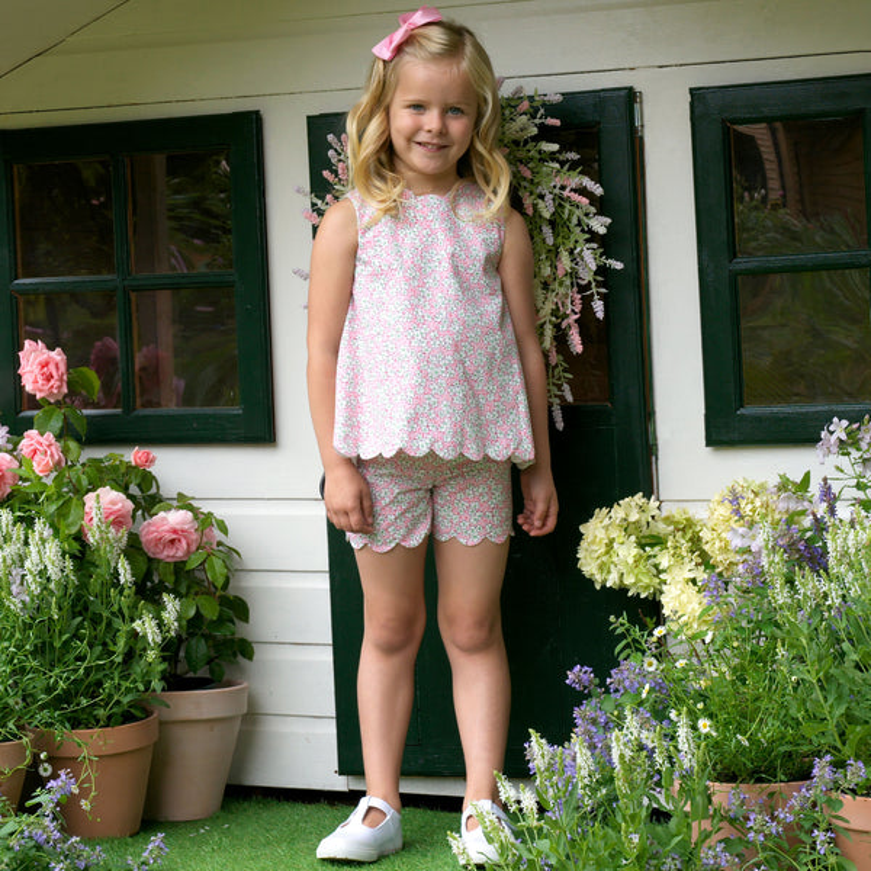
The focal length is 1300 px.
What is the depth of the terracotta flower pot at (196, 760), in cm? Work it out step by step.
Edges: (204, 688), (188, 821)
Actual span: about 34.8 cm
Span in the image = sqrt((204 - 188)^2 + (821 - 688)^2) = 134 px
Depth = focal length * actual span / span in the image = 1300 * 34.8 / 134 = 337.6 cm
